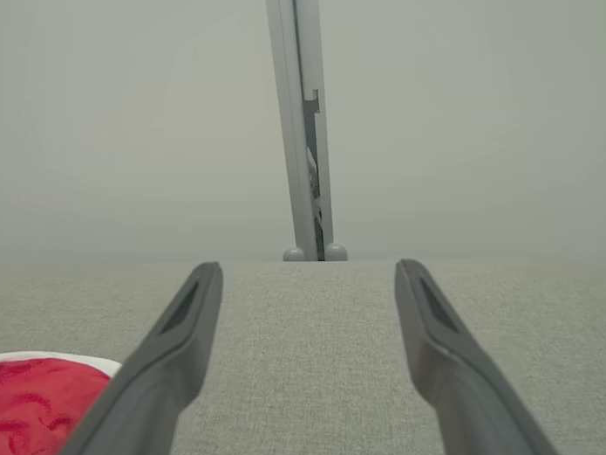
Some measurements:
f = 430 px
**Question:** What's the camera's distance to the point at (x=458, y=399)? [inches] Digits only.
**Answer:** 2.7

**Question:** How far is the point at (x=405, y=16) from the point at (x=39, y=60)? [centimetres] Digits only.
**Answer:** 56.5

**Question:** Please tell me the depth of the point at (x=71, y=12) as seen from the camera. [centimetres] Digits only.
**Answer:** 64.0

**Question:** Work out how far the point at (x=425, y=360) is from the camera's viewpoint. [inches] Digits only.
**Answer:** 3.2

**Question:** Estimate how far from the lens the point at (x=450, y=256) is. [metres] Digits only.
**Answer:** 0.734

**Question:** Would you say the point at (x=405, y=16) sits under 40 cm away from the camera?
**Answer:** no

